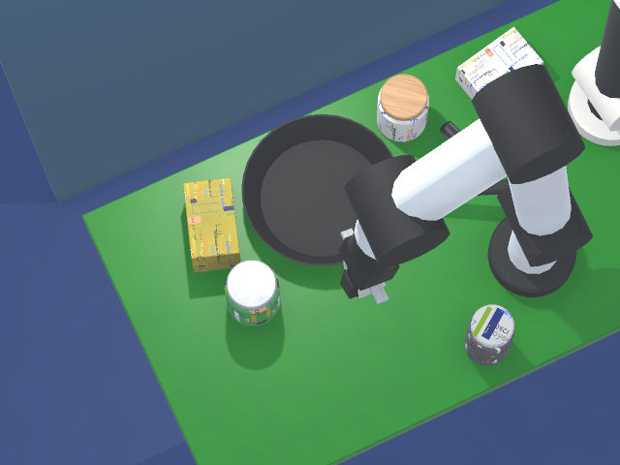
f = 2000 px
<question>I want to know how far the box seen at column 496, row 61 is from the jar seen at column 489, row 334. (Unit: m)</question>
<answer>0.45</answer>
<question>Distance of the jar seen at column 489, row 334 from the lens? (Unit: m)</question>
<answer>2.85</answer>
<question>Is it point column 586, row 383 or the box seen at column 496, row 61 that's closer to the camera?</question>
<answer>box seen at column 496, row 61</answer>
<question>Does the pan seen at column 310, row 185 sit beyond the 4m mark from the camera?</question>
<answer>no</answer>
